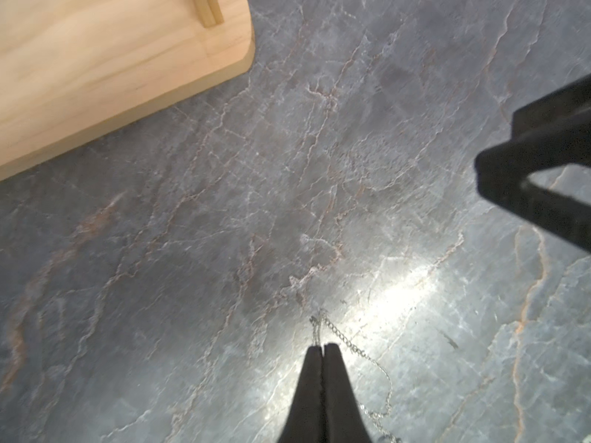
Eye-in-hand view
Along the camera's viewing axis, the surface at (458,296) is 15 cm out.
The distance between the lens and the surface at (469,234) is 15 cm.
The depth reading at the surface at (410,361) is 15 cm.
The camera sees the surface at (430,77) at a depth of 15 cm.
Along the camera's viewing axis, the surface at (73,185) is 16 cm out.
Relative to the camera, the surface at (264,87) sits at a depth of 16 cm.
